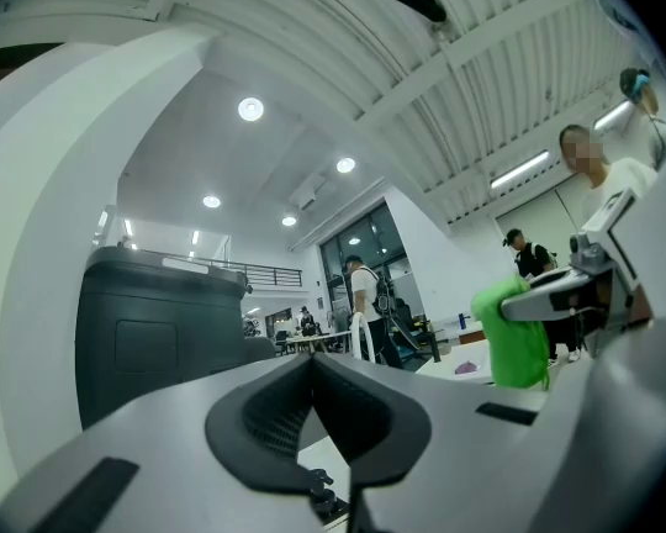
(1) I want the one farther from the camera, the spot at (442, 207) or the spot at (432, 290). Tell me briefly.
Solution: The spot at (432, 290), it's more distant.
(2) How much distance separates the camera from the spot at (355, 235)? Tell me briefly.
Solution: I'd estimate 620 centimeters.
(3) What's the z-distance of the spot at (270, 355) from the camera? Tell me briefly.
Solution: Estimated at 74 centimeters.
